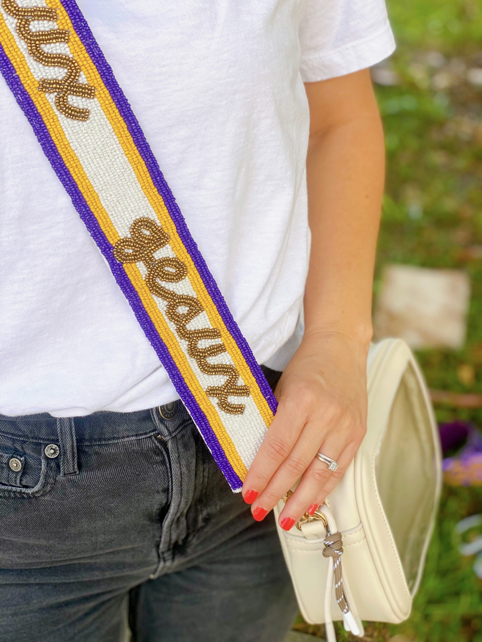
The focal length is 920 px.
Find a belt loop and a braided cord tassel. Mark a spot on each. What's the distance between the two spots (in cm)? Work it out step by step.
Belt loop: at (67, 445), depth ≈ 65.8 cm
Braided cord tassel: at (336, 555), depth ≈ 69.9 cm
Gap in the image plane ≈ 21.6 cm
Depth gap = 69.9 − 65.8 = 4.1 cm
Total distance = √(gap in the image plane² + depth gap²) = √(21.6² + 4.1²) = 22.0 cm
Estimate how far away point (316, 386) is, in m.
0.702
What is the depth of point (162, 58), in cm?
59.5
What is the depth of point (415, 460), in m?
0.884
